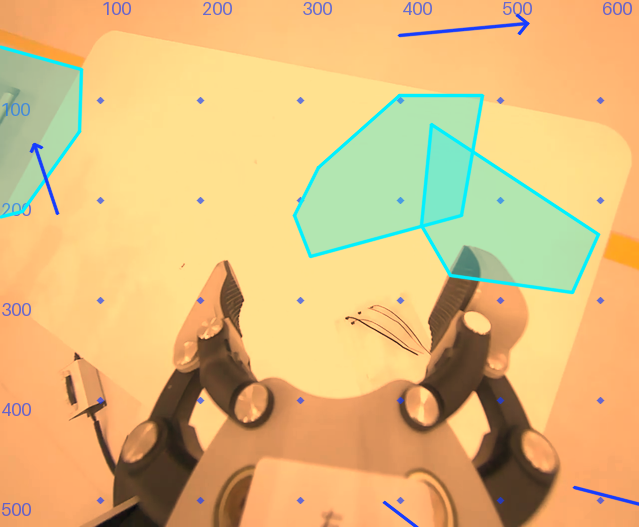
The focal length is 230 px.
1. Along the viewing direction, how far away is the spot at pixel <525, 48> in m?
approx. 0.309 m
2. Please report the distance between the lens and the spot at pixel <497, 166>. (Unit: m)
approx. 0.289 m
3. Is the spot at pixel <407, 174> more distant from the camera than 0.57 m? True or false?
false
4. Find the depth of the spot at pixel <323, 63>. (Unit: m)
approx. 0.372 m
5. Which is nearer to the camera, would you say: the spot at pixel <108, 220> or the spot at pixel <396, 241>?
the spot at pixel <396, 241>
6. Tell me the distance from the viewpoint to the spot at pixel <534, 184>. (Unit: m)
approx. 0.277 m
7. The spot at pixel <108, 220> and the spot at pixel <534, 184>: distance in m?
approx. 0.678 m
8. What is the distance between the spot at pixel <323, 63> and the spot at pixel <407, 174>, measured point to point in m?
approx. 0.247 m
